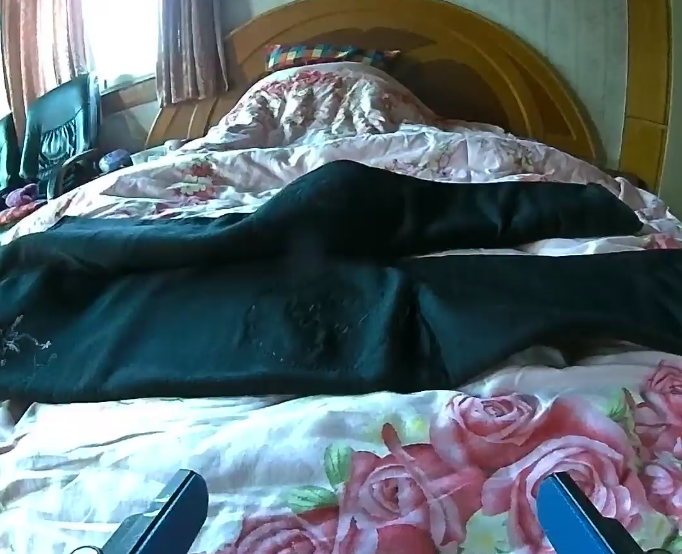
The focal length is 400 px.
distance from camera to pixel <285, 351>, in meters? 0.264 m.
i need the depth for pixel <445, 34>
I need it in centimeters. 152.6 cm.
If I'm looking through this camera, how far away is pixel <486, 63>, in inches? 61.6 in.
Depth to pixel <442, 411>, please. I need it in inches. 7.6 in.
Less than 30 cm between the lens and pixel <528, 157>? Nope.
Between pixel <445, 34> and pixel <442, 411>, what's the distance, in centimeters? 184.7 cm.
